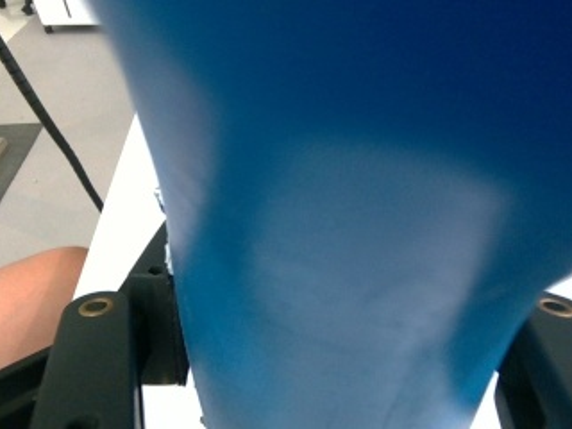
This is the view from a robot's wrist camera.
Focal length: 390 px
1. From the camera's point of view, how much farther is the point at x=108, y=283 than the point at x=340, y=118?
225 millimeters
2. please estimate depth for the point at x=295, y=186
43 millimeters
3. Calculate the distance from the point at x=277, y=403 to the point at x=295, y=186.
44 millimeters
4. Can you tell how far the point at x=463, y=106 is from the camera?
36 millimeters
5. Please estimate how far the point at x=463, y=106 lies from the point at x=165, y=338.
67 millimeters
